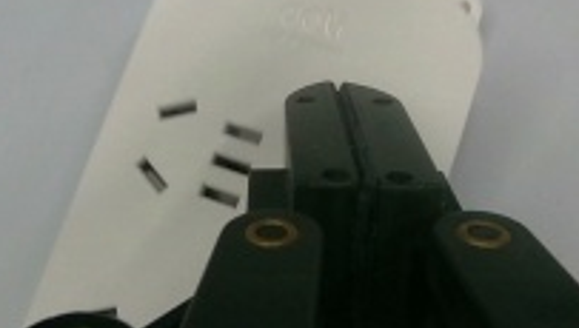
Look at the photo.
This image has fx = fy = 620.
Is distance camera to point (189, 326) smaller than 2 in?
Nope.
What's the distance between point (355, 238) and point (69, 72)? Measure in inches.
4.6 in.
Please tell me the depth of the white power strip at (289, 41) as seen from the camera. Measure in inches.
5.0 in.
